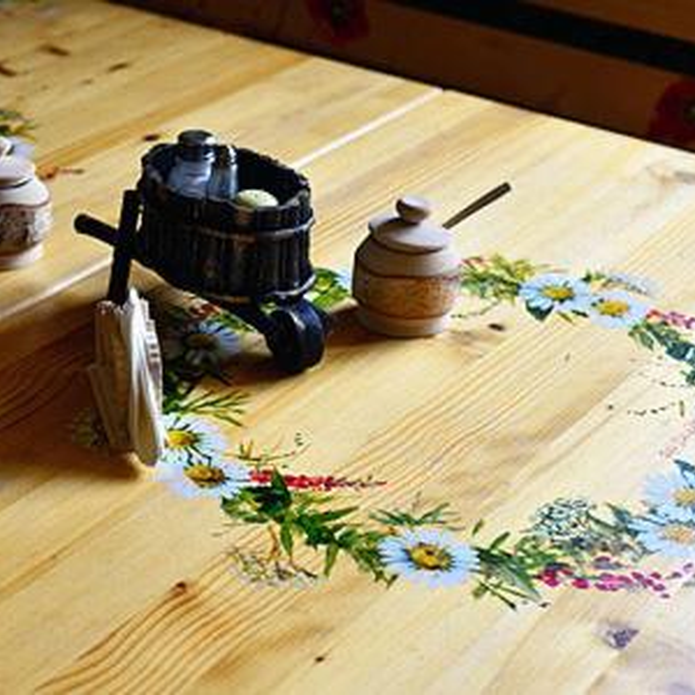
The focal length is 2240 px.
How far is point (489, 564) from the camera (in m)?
1.374
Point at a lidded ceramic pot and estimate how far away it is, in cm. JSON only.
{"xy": [406, 272], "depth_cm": 157.0}
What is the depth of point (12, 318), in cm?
162.5
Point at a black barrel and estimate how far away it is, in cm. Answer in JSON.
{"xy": [228, 232], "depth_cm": 153.6}
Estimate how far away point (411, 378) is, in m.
1.552
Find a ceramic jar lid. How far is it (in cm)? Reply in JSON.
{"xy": [411, 228], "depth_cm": 158.2}
